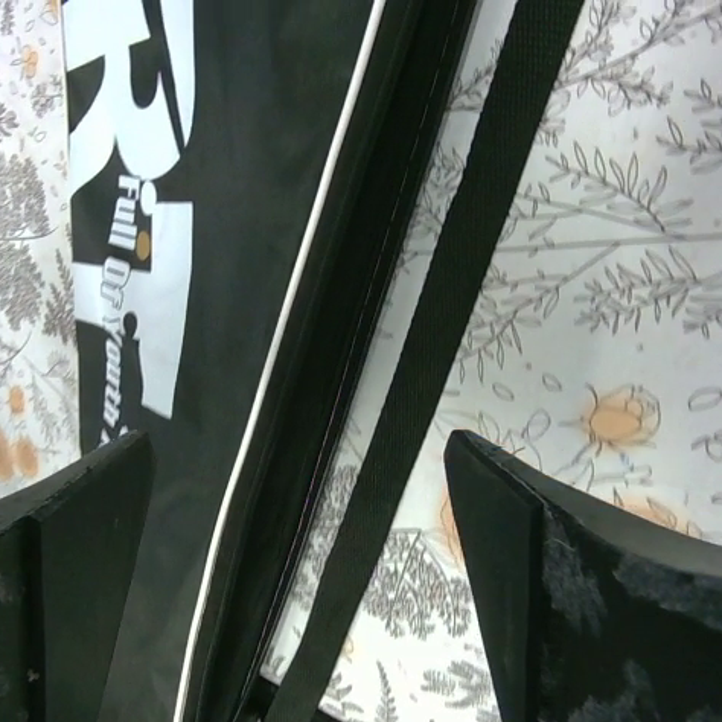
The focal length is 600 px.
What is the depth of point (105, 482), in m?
0.116
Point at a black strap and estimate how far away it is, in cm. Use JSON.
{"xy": [541, 29], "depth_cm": 16.8}
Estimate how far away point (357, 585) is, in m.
0.238
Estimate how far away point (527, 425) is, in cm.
18.8
